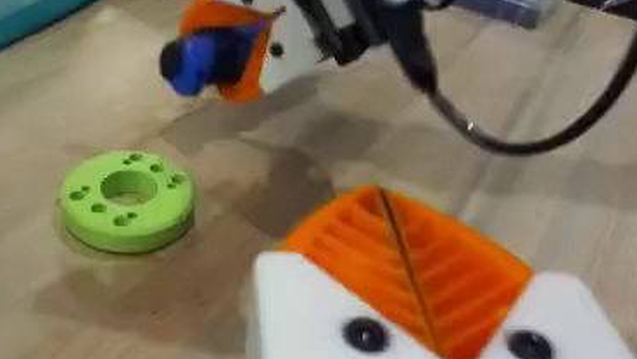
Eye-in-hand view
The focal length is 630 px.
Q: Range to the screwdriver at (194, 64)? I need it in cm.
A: ~42.5 centimetres
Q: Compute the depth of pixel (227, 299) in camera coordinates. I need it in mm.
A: ~371 millimetres
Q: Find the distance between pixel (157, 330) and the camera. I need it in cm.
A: ~34.3 centimetres
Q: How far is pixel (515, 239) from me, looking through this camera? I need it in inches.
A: ~18.7 inches
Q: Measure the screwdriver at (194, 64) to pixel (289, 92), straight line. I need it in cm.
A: ~17.3 centimetres
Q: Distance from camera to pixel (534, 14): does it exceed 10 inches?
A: yes
